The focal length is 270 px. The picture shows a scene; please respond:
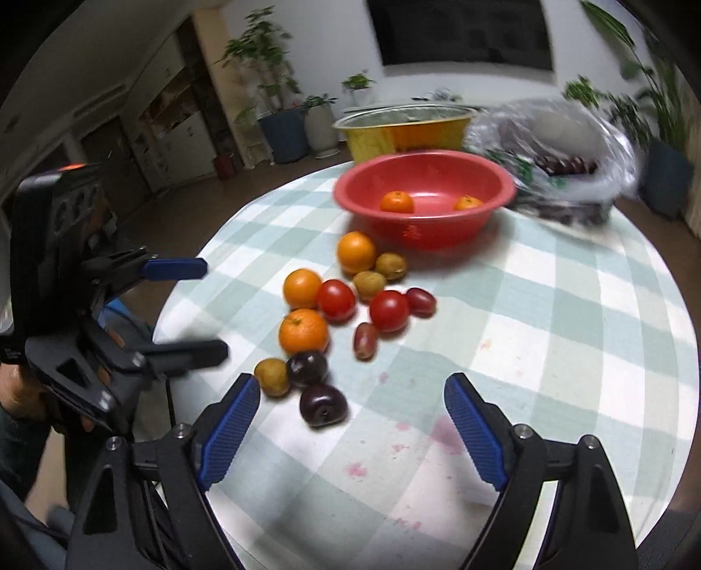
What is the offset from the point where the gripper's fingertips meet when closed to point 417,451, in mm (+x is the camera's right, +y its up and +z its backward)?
(38, -51, -9)

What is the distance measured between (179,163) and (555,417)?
4730 millimetres

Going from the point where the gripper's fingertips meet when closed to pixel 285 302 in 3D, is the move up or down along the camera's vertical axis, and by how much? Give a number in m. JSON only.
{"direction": "up", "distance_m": 0.038}

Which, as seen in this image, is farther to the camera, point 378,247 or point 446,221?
point 378,247

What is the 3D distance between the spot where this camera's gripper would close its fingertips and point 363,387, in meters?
0.052

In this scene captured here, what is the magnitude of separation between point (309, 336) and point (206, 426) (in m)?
0.115

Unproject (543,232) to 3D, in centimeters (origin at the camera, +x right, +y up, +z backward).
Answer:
(22.2, 8.3, -24.4)

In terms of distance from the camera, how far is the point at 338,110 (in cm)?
191.4

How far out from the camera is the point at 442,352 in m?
0.180

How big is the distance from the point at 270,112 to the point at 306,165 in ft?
2.485

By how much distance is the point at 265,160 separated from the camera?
2.694 meters

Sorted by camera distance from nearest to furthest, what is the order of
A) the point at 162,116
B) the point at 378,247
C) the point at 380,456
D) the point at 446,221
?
the point at 380,456 → the point at 446,221 → the point at 378,247 → the point at 162,116

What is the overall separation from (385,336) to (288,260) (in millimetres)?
157

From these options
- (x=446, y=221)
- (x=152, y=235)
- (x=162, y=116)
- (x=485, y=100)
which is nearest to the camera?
(x=446, y=221)

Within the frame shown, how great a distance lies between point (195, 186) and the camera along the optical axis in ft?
9.962

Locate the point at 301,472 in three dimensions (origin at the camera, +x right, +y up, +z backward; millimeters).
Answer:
(-31, -105, -142)

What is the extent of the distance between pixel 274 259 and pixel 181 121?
402.9 centimetres

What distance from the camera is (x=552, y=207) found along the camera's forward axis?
241 millimetres

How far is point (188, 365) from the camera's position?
11.7cm

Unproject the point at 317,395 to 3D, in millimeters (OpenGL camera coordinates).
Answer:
(-20, -55, -153)

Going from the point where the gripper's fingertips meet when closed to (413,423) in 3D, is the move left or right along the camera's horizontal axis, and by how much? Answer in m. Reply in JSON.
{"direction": "right", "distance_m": 0.037}

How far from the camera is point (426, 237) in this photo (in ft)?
0.768

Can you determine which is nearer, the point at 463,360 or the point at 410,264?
the point at 463,360

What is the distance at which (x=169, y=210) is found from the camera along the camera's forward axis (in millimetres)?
2615

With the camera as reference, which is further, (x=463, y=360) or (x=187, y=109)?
(x=187, y=109)

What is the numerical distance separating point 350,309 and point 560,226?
27.6 cm

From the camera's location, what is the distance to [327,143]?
2067mm
